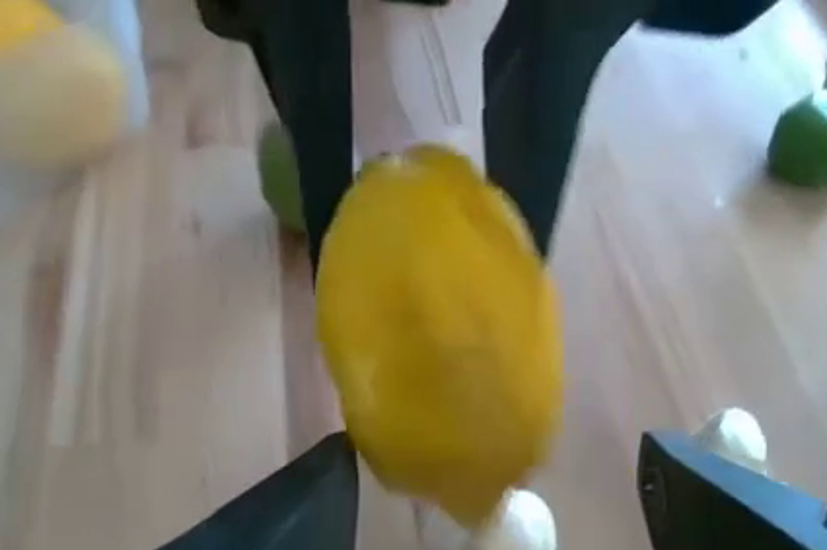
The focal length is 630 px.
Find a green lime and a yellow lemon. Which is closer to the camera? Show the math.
Green lime: at (822, 146), depth ≈ 31.7 cm
Yellow lemon: at (432, 284), depth ≈ 10.3 cm
Comparison: 10.3 < 31.7
Closer: yellow lemon
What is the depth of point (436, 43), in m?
0.373
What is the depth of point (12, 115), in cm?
24.8
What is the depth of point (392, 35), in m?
0.373
